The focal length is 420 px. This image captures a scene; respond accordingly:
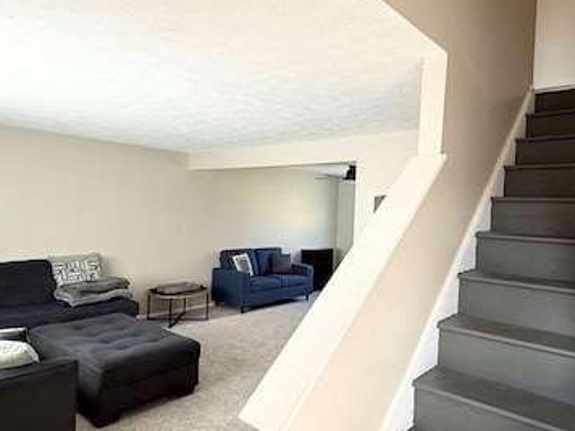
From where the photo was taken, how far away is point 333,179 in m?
8.12

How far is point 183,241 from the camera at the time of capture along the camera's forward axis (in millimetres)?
5843

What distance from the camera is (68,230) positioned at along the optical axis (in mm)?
4866

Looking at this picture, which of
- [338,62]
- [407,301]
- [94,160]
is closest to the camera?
[407,301]

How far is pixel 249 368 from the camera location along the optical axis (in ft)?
12.2

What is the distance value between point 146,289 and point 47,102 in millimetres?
2898

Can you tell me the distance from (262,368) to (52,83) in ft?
8.76

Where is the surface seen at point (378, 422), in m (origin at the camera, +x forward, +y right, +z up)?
(1.51, 0.35, -0.77)

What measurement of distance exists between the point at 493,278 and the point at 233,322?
3.89 m

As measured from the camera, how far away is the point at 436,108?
1819mm

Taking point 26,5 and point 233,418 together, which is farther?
point 233,418

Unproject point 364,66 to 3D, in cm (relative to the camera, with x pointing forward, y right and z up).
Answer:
(209, 40, 75)

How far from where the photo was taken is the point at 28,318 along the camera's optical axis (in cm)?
389

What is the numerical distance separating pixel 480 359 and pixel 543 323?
0.32 meters

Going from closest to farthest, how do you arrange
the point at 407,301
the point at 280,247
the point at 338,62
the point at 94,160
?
the point at 407,301 < the point at 338,62 < the point at 94,160 < the point at 280,247

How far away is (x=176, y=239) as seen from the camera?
578cm

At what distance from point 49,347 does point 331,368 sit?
2794 millimetres

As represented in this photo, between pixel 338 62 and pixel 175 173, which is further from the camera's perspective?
pixel 175 173

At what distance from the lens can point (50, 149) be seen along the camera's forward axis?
4.71 meters

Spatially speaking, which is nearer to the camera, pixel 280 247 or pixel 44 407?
pixel 44 407

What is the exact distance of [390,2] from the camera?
148 cm

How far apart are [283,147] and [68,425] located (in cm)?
311

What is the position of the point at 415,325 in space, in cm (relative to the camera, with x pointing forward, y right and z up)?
(169, 55, -46)
